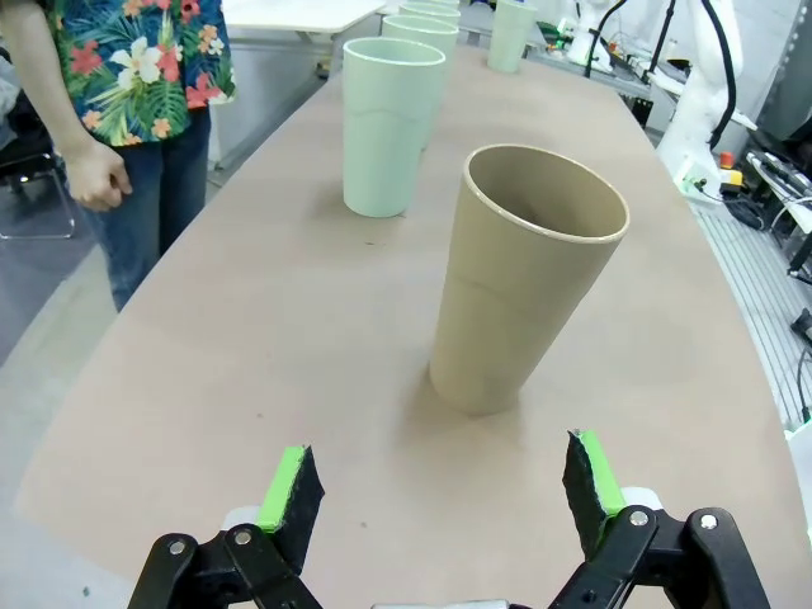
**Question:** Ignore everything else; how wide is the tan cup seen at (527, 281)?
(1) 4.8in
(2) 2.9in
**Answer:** (2) 2.9in

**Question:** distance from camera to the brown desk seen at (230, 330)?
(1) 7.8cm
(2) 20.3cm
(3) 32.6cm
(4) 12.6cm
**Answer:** (3) 32.6cm

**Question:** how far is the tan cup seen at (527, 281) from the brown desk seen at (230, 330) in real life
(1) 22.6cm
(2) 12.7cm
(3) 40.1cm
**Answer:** (1) 22.6cm

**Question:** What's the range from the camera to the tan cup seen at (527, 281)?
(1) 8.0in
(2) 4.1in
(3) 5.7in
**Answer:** (1) 8.0in

